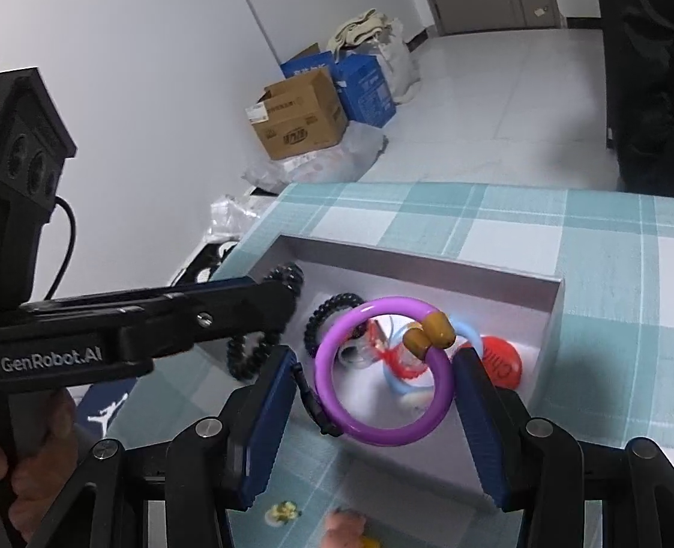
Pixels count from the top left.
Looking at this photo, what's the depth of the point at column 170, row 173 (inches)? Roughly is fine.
Approx. 40 in.

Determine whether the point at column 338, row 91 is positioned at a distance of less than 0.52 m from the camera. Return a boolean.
False

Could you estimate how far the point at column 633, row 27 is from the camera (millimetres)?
Approx. 206 mm.

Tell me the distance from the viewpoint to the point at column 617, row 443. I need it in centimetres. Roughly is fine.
Approx. 13 cm.

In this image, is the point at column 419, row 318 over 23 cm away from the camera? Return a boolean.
False

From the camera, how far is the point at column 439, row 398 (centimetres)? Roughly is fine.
Approx. 11 cm.

